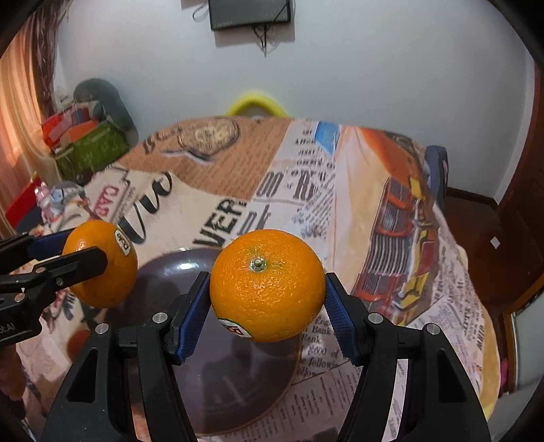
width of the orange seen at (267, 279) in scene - 5.7 cm.
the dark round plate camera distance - 14.1 cm.
